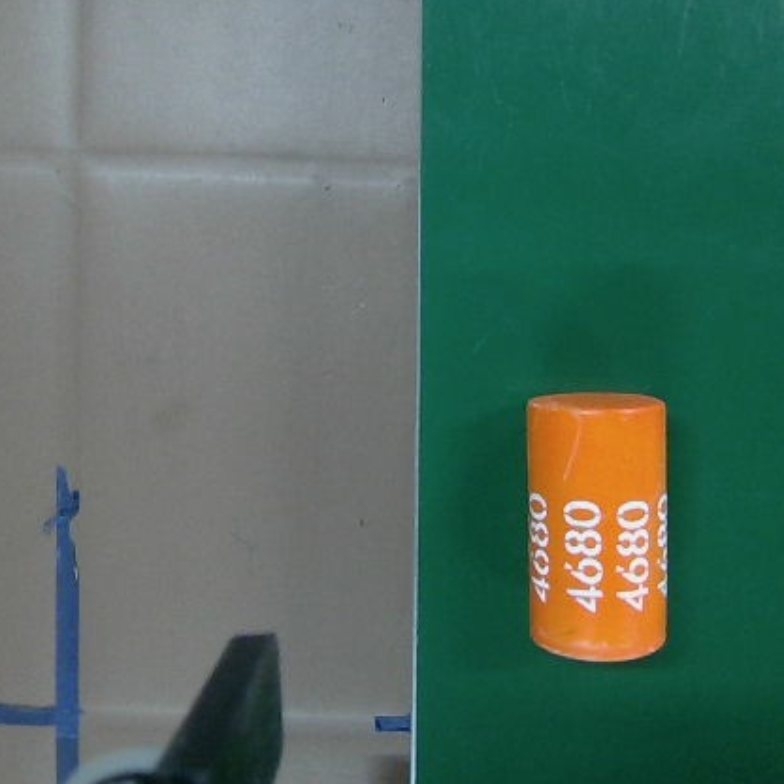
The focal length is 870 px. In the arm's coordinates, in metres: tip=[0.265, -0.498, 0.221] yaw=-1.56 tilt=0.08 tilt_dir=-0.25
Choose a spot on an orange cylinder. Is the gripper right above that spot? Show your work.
Orange cylinder: at (596, 443)
Where the gripper would land: (504, 492)
Error right in the picture ~ 0.027 m
Error up in the picture ~ 0.023 m
Picture right, in the arm's axes = (cos(yaw), sin(yaw)) = (cos(-1.56), sin(-1.56)) = (0.011, -1.000)
Picture up, in the arm's axes = (-sin(yaw), cos(yaw)) = (1.000, 0.011)
Move = error right * picture right + error up * picture up = 0.027 * (0.011, -1.000) + 0.023 * (1.000, 0.011) = (0.023, -0.027) m
Goal = tip + move = (0.265, -0.498) + (0.023, -0.027) = (0.288, -0.525) m
Distance to move = sqrt(0.023**2 + (-0.027)**2) = 0.035 m
Lined up (within 0.02 m)? 0.035 >= 0.02, so no
